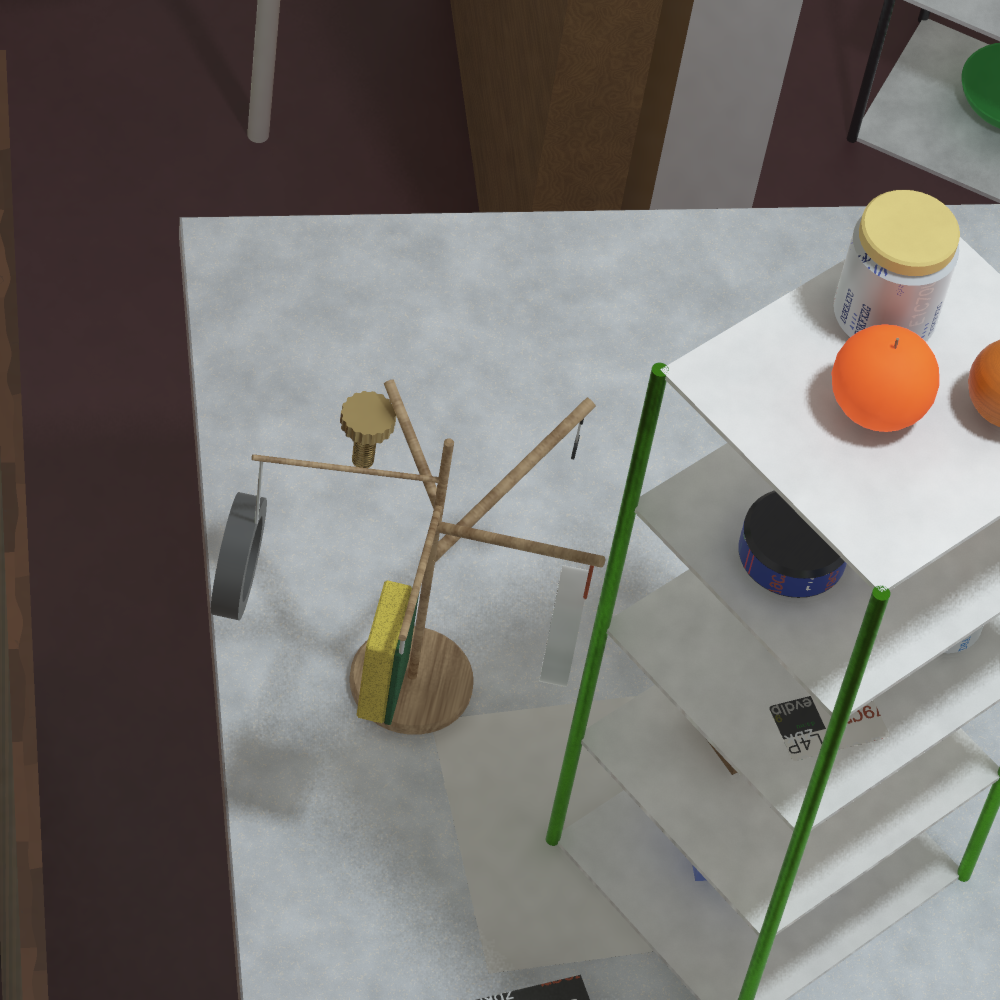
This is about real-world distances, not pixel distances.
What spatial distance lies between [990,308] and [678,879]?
2.314ft

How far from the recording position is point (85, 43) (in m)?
4.892

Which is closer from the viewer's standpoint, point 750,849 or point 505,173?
point 750,849

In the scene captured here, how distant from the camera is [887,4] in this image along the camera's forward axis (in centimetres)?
472.0

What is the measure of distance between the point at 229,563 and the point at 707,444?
2.064 ft

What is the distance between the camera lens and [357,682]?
338.5 centimetres

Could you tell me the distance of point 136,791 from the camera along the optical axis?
4236mm

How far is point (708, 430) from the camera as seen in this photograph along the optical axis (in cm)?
361.4

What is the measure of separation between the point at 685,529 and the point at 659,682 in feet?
0.567

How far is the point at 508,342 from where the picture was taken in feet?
11.981

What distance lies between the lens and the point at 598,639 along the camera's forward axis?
10.022 feet

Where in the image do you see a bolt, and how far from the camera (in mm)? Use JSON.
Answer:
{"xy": [367, 424], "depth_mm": 3200}

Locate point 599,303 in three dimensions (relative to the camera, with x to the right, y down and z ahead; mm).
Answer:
(99, -195, 3693)

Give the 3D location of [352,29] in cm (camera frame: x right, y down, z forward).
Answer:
(-19.6, -62.5, 495.7)

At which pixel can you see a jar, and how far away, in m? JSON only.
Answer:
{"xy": [898, 264], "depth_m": 2.723}

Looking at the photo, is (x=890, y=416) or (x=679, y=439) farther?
(x=679, y=439)

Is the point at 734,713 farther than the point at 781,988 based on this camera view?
No

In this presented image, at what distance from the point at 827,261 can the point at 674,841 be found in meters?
0.836

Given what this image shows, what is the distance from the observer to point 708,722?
3.002 meters
